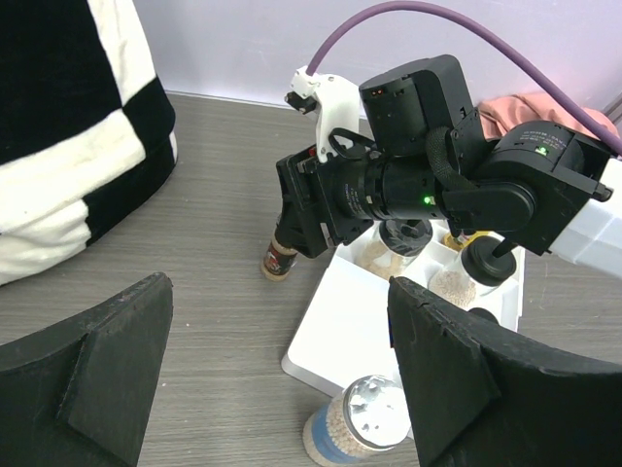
> does point x=488, y=407 sit further than 200 mm away from the lens
no
> I'd like to know the distance between point x=488, y=407 and point x=361, y=300. Measure in millimetres. Digits only.
486
> Point x=512, y=341 and point x=102, y=394: distance (millimetres)? Digits only.
91
> What's the depth to point x=361, y=300 (millimetres)? Digits only.
559
> Next: point x=102, y=394 or point x=89, y=21, which is closer to the camera?
point x=102, y=394
> Verify: point x=512, y=341 has smaller depth from the camera than point x=234, y=185.
yes
